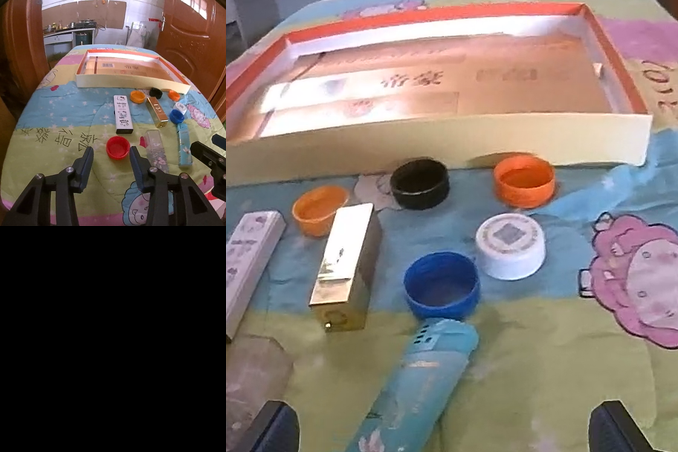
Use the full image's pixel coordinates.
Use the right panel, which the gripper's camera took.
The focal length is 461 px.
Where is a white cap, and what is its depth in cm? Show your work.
Position in the image: (512, 245)
Endpoints: (477, 250), (546, 243)
Size in pixels = √((546 − 477)² + (250 − 243)²) = 69 px
Real size ≈ 2.9 cm
Depth = focal length × real size / size in pixels = 461 × 2.9 / 69 = 19.4 cm
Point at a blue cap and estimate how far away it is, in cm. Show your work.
Position in the image: (441, 283)
Endpoints: (404, 286), (479, 286)
Size in pixels = 479 − 404 = 75 px
Real size ≈ 3.1 cm
Depth = focal length × real size / size in pixels = 461 × 3.1 / 75 = 19.1 cm
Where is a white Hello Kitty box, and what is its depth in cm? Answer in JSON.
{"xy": [236, 274], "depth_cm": 20.6}
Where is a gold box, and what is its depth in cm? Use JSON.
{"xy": [348, 267], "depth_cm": 18.7}
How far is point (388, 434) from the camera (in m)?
0.144
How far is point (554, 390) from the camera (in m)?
0.158
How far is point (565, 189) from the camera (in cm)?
22.8
